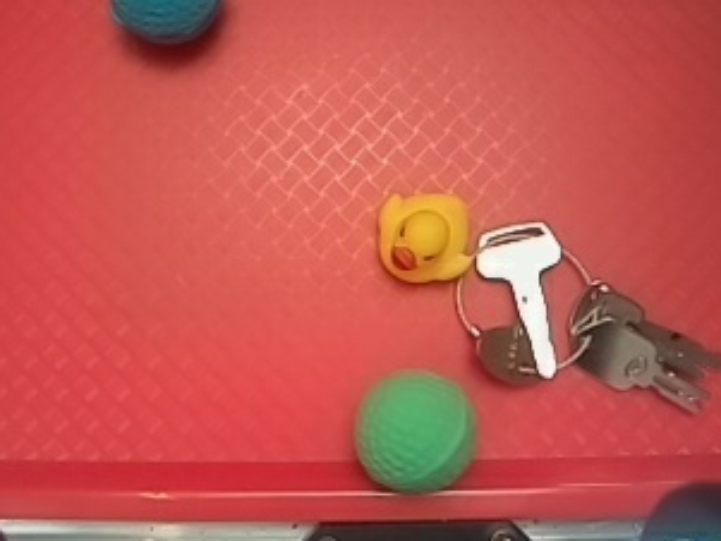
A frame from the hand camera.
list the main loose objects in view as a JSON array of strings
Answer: ["rubber duck", "bunch of keys", "green ball", "blue ball"]
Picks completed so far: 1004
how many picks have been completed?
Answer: 1004 picks have been completed.
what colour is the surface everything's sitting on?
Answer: The surface is red.
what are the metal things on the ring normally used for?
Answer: Opening locks
Looking at this photo, what's the depth of pixel (686, 345)?
Answer: 29.2cm or so.
Give me the range from the camera to the red tray located at (56, 384).
Answer: Roughly 28.6cm.
distance camera pixel (640, 341)
Answer: It's 29.0cm away.
Guess how far the yellow rubber duck located at (420, 240) is from the lens.
Answer: Estimated at 27.0cm.
